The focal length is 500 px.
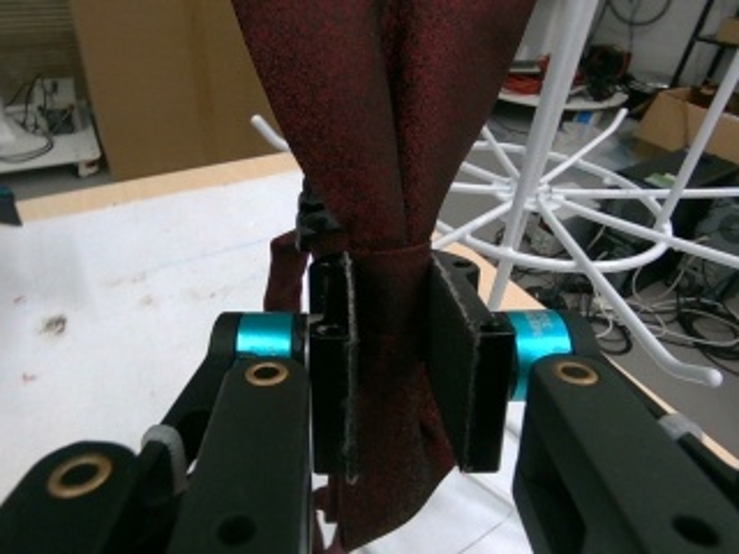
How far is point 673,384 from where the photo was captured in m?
1.318

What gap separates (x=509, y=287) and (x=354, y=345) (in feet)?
1.467

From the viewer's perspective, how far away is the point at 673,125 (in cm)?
232.5

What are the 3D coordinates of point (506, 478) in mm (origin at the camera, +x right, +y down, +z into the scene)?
(87, 129, 325)

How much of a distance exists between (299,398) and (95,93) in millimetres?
1974

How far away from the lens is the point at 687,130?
227.8 cm

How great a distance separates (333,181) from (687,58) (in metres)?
3.408

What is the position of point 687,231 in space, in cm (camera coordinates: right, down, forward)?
(92.5, -13.2, 152.0)

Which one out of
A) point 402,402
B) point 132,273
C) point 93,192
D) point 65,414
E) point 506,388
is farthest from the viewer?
point 93,192

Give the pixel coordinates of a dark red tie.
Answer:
(391, 139)

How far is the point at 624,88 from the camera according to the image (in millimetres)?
2876

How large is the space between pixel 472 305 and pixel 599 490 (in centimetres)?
3.8

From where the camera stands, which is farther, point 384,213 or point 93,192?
point 93,192

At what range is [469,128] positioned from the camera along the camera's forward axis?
0.094 m

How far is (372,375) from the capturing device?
107 millimetres

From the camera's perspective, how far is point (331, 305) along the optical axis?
0.090 m

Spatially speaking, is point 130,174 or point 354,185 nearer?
point 354,185

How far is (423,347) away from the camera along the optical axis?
111mm
